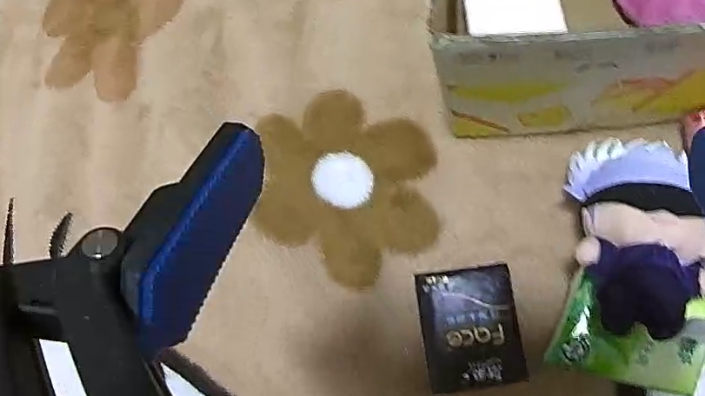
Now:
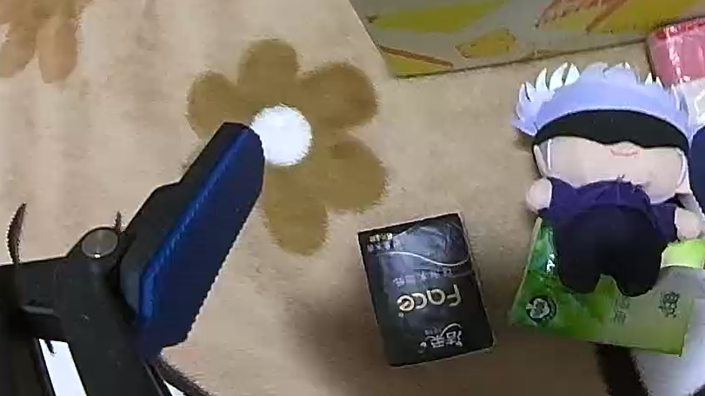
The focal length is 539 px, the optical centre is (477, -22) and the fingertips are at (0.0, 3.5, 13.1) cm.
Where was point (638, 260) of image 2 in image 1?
[667, 311]
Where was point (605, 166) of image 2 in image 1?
[645, 230]
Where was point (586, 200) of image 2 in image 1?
[627, 258]
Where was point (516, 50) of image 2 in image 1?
[568, 123]
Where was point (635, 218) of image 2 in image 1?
[667, 276]
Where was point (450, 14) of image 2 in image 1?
[521, 89]
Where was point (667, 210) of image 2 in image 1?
[693, 271]
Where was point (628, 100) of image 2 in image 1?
[666, 175]
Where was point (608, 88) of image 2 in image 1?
[650, 163]
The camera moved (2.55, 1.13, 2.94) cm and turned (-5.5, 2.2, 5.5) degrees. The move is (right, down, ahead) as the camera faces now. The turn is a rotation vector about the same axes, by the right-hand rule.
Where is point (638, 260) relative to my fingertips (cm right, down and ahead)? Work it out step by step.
Match in image 1: (667, 311)
Lens distortion: too large to triangulate
Depth by eye ≈ 15.8 cm
Right of the camera ≈ 5.4 cm
Down from the camera ≈ 9.6 cm
Offset = (right, down, depth) - fingertips = (5.4, 9.6, 15.8) - (0.0, 3.5, 13.1) = (5.4, 6.1, 2.7) cm
Would closing now pinch that exact spot? no
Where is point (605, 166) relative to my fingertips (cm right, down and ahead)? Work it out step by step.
Match in image 1: (645, 230)
Lens distortion: too large to triangulate
Depth by eye ≈ 19.0 cm
Right of the camera ≈ 4.8 cm
Down from the camera ≈ 7.1 cm
Offset = (right, down, depth) - fingertips = (4.8, 7.1, 19.0) - (0.0, 3.5, 13.1) = (4.8, 3.6, 5.9) cm
Would closing now pinch that exact spot? no
